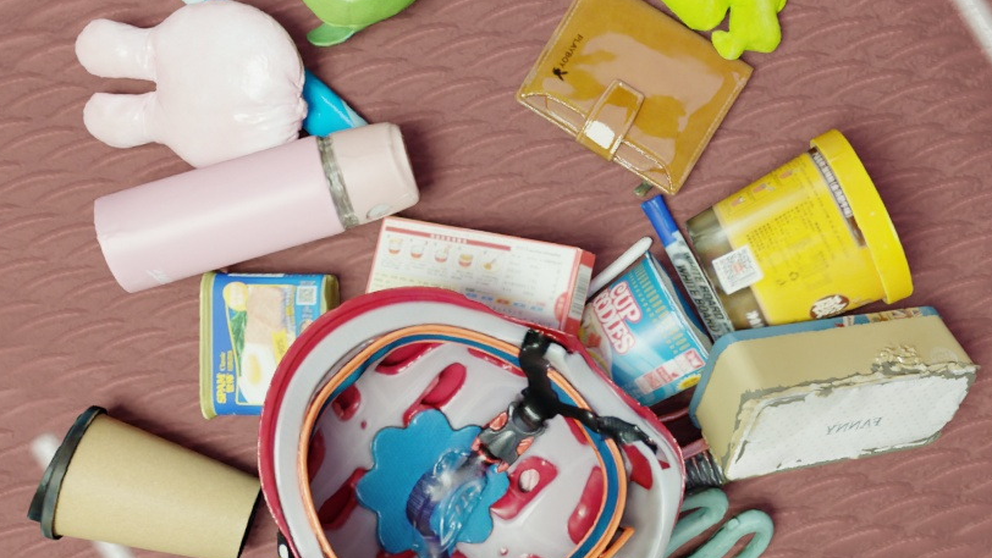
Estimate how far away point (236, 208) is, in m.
0.704
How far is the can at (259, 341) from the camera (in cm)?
76.5
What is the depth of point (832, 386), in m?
0.684
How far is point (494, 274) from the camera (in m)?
0.726
